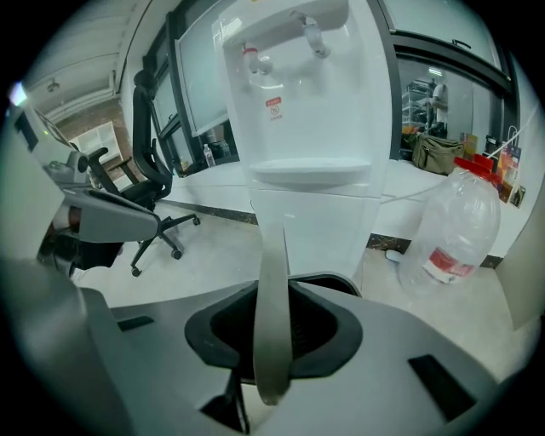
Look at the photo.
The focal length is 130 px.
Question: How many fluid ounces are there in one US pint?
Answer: There are 16 US fluid ounces in one US pint.

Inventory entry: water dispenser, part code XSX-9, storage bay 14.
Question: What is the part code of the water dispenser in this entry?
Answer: The part code is XSX-9.

Question: Say the depth of the handle at pixel <272, 306>.
Answer: 78 millimetres.

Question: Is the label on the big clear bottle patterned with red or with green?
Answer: Red

Question: how far away is the spot at <186, 199> from the handle at pixel <272, 306>
Answer: 1555 millimetres.

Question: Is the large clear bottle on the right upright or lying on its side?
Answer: It is standing upright.

Question: Please tell me the depth of the spot at <169, 214> as seen from the camera.
Answer: 1418 millimetres.

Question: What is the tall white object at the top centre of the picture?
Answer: A water dispenser

